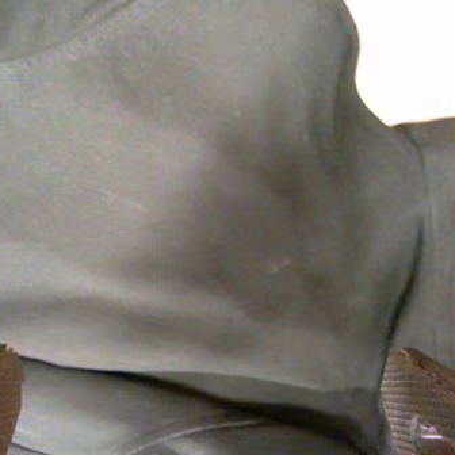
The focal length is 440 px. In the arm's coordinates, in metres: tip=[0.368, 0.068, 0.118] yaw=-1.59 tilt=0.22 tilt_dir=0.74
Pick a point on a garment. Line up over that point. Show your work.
Garment: at (99, 182)
Going straight down, the gripper lands at: (243, 213)
Offset right in the picture ≈ -0.073 m
Offset up in the picture ≈ 0.013 m
Picture right, in the arm's axes = (cos(yaw), sin(yaw)) = (cos(-1.59), sin(-1.59)) = (-0.019, -1.000)
Picture up, in the arm's axes = (-sin(yaw), cos(yaw)) = (1.000, -0.019)
Move = offset right · picture right + offset up · picture up = -0.073 · (-0.019, -1.000) + 0.013 · (1.000, -0.019) = (0.014, 0.073) m
Target = tip + move = (0.368, 0.068) + (0.014, 0.073) = (0.382, 0.141) m
Distance to move = √(0.014² + 0.073²) = 0.074 m
Lined up already (within 0.02 m)? 0.074 ≥ 0.02, so no
